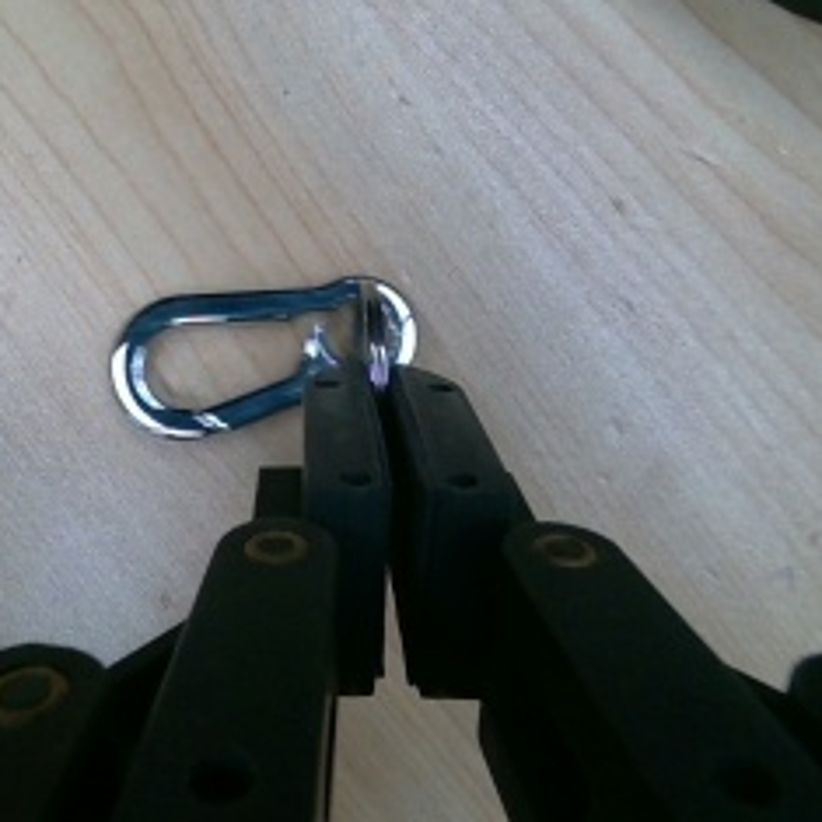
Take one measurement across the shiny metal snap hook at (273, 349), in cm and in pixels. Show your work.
True span: about 5.1 cm
Endpoints: (113, 381), (415, 321)
Span in the image = sqrt((415 - 113)^2 + (381 - 321)^2) = 308 px
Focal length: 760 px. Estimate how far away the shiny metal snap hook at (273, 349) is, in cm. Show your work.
Depth = focal length * true span / span in the image = 760 * 5.1 / 308 = 12.6 cm
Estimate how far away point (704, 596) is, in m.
0.13
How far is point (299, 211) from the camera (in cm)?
12.5
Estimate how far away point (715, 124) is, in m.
0.13
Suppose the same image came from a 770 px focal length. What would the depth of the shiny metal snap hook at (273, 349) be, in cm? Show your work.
Depth = focal length * true span / span in the image = 770 * 5.1 / 308 = 12.7 cm
